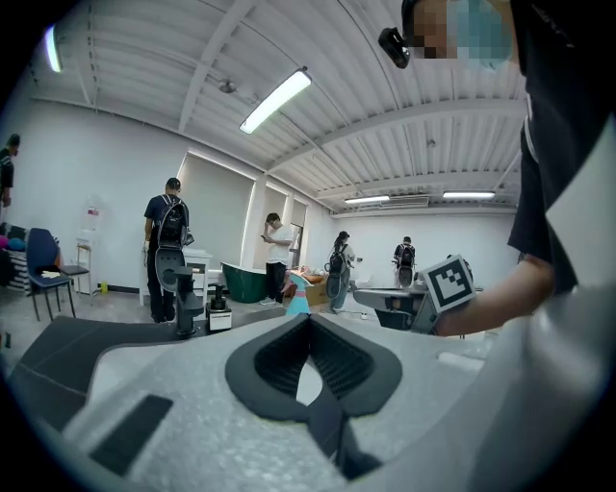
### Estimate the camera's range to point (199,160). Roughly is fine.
Approximately 2.21m.

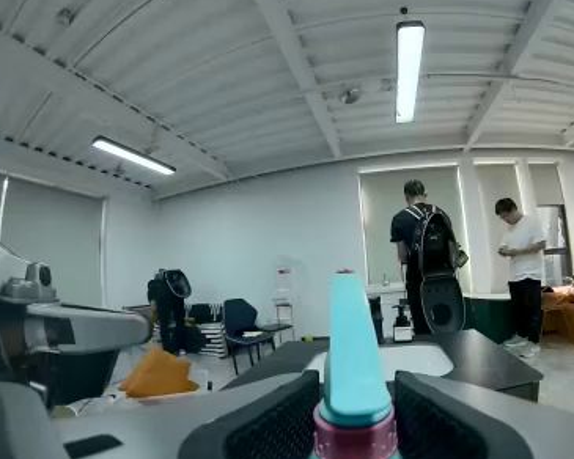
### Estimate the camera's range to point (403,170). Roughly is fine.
Approximately 3.36m.

